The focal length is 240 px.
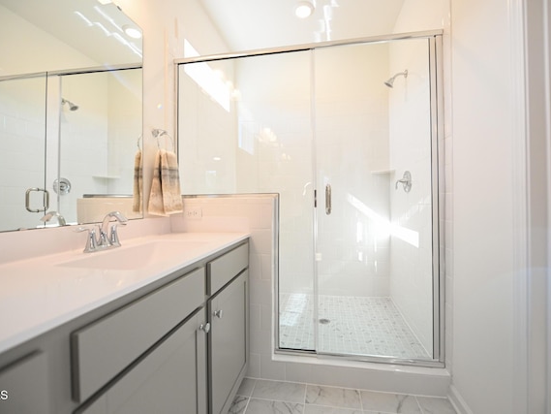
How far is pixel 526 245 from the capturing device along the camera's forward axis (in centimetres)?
83

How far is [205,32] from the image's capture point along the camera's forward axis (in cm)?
217

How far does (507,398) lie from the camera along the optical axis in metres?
0.91

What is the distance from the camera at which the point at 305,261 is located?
2.11 metres

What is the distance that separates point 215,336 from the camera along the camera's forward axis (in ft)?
3.49

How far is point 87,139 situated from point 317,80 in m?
1.66

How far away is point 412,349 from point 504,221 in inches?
41.3

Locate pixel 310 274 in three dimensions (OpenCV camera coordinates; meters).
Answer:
(0.30, 0.57, 2.03)

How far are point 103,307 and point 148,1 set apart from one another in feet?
5.99

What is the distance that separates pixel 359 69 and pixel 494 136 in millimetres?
1472

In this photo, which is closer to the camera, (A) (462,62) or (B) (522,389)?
(B) (522,389)

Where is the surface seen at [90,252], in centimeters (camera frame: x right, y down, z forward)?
(-78, 19, 107)

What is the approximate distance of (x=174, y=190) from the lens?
5.32ft

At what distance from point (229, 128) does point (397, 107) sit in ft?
5.01

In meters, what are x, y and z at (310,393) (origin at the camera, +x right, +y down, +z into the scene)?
(0.21, 1.08, 1.41)

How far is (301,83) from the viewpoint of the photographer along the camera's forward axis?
7.34ft

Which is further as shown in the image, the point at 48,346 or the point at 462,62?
the point at 462,62

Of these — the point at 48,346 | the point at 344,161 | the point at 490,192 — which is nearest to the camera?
the point at 48,346

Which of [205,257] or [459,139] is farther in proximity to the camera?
[459,139]

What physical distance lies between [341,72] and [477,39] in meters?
1.19

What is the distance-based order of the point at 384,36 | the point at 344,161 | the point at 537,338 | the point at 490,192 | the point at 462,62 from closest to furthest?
the point at 537,338
the point at 490,192
the point at 462,62
the point at 384,36
the point at 344,161

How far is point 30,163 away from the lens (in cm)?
94

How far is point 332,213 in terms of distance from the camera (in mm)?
2068
